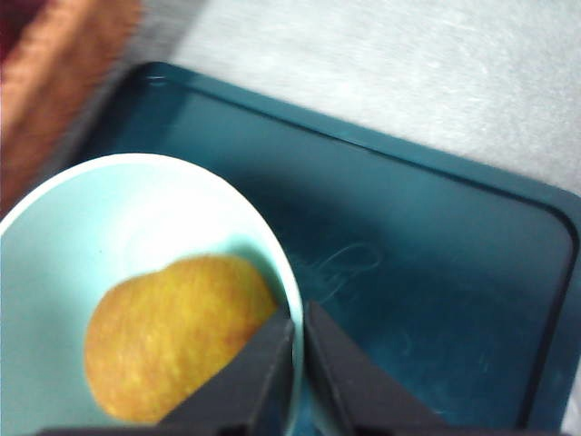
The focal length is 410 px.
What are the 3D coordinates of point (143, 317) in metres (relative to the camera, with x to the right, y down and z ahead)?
(-0.049, 0.032, 0.130)

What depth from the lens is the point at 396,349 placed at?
0.181 meters

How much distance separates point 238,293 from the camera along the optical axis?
134 mm

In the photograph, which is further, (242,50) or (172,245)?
(242,50)

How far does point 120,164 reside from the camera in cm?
13.8

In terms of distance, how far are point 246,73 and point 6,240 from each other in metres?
0.151

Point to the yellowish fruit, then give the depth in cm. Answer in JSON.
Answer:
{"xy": [176, 336], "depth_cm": 12.5}

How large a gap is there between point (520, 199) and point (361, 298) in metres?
0.086

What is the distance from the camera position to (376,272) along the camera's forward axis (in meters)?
0.192

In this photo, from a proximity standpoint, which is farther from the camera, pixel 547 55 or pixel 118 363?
pixel 547 55

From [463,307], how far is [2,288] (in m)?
0.182

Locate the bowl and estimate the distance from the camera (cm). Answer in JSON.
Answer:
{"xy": [118, 226], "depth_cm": 16.5}

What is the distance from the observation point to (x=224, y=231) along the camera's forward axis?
0.516ft

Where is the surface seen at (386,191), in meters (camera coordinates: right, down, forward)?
(0.044, -0.013, 0.203)

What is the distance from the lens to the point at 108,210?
0.519ft

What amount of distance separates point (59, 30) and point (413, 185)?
0.185 m

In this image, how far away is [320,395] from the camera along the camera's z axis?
9.4 cm

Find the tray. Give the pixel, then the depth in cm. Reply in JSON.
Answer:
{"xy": [408, 300], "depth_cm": 18.7}

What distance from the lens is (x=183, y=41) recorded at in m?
0.253

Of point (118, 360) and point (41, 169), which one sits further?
point (41, 169)
